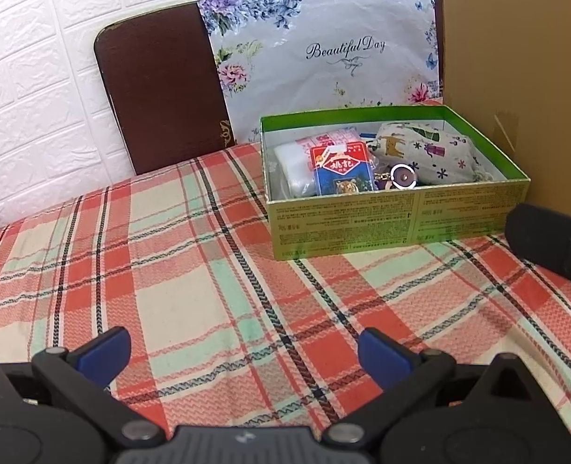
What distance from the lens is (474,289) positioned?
27.9 centimetres

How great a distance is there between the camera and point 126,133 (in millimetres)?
497

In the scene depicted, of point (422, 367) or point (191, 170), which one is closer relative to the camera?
point (422, 367)

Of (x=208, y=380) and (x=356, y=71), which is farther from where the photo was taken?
(x=356, y=71)

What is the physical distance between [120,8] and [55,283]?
402 millimetres

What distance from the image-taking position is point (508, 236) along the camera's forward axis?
4.17 inches

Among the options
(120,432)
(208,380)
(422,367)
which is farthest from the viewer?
(208,380)

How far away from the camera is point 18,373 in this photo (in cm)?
7.0

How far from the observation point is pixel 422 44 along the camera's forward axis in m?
0.613

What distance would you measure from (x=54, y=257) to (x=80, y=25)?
1.125 ft

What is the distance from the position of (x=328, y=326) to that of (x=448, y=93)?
1.332ft

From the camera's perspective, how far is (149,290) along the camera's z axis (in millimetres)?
316

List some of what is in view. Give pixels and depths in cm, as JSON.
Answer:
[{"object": "printed cloth pouch", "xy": [430, 153], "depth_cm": 35.1}, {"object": "brown board", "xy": [163, 92], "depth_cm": 48.4}, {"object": "green box", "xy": [392, 223], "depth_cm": 31.5}, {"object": "plaid-covered table", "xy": [168, 293], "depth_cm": 31.3}, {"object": "floral bag", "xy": [322, 69], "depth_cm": 56.5}, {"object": "tiger", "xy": [340, 169], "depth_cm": 34.8}]

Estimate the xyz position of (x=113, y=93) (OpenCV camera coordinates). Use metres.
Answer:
(-0.253, -0.214, 0.455)

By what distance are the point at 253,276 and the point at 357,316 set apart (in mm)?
102

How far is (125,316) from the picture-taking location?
0.292 meters

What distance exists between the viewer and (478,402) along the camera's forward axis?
0.065m

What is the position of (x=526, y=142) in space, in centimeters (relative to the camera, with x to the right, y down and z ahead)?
(27.8, -10.4, 32.1)
